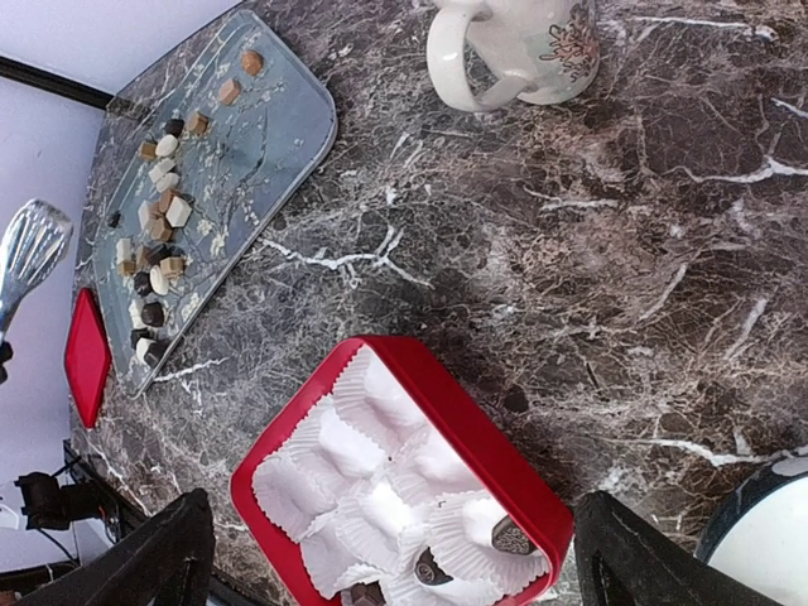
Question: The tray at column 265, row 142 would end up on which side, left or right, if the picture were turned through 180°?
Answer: right

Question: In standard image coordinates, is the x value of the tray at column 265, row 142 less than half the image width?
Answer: yes

